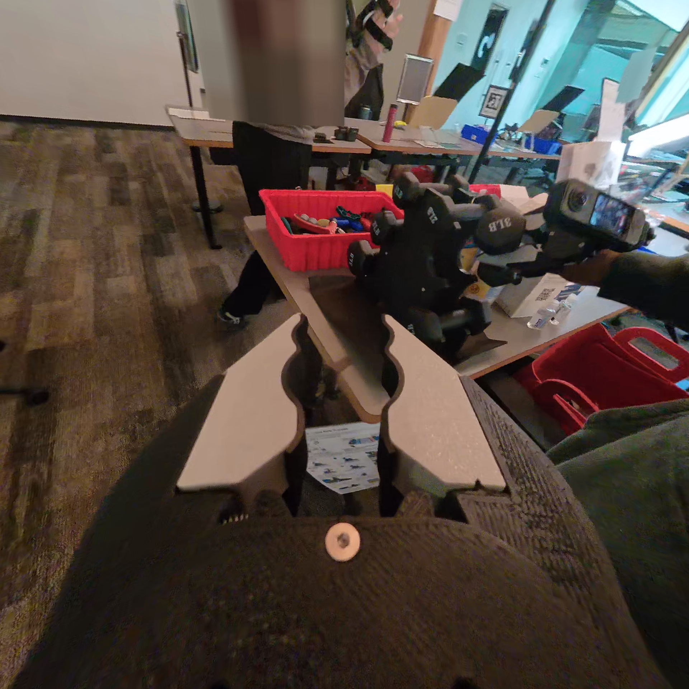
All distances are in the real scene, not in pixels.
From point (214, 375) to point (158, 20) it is 422.8 cm.
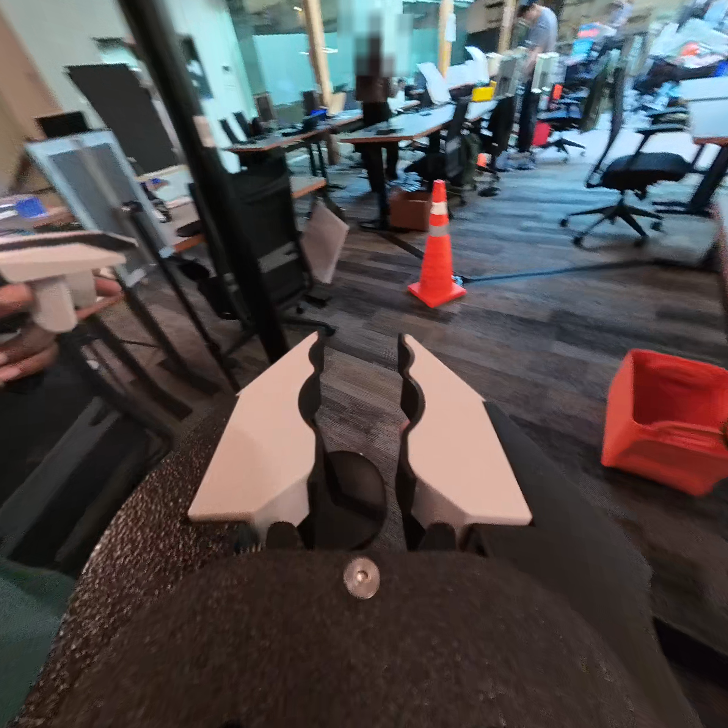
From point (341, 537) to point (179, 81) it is 113.9 cm.
